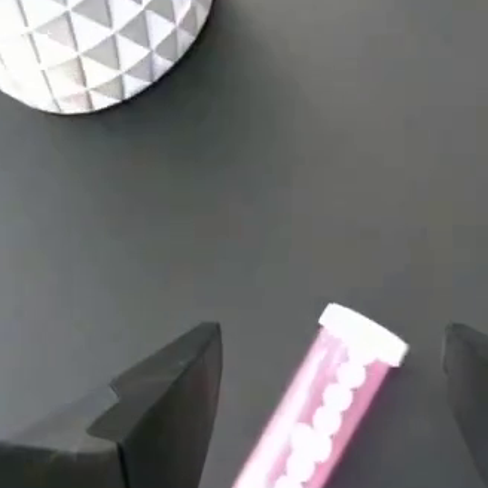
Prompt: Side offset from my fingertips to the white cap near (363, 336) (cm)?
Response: Estimate: 1.1 cm right.

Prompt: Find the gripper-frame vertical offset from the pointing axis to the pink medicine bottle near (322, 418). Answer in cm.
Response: The gripper should go 3.5 cm down.

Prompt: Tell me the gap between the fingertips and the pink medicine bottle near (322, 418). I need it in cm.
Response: My estimate: 3.9 cm.

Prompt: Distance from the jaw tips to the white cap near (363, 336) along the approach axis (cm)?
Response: About 2.7 cm along the axis.

